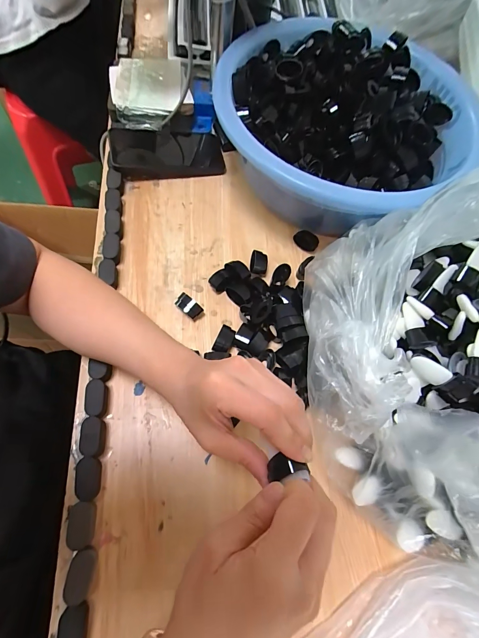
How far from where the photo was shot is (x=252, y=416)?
7.14 inches

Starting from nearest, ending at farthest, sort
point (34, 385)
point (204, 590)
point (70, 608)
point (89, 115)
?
point (204, 590) < point (70, 608) < point (34, 385) < point (89, 115)

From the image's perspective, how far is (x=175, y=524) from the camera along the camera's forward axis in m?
0.268

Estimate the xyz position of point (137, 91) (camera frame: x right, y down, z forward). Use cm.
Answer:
(-15.5, -33.6, 48.3)

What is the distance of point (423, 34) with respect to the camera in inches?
23.23

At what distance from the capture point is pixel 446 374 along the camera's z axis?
0.286m

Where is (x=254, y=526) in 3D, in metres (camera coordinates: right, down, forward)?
(0.008, 0.124, 0.172)

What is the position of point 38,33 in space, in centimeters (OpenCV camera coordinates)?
(-38.3, -53.3, 61.3)

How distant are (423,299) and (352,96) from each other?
0.326 meters

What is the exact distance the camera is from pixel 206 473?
29.2 cm

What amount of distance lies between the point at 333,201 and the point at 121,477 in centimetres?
37.4

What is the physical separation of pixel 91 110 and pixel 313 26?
1.668ft

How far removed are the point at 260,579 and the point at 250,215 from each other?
422mm

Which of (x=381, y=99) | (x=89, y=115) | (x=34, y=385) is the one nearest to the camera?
(x=34, y=385)

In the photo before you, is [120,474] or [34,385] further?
[34,385]

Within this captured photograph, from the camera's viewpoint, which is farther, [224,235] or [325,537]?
[224,235]

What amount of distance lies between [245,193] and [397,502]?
0.425 meters

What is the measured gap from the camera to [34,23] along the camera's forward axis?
0.604 meters

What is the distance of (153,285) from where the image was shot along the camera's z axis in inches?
15.15

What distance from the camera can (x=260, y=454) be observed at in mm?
209

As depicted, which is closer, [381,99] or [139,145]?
[381,99]

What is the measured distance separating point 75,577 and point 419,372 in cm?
35.5

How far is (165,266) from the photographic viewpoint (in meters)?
0.399
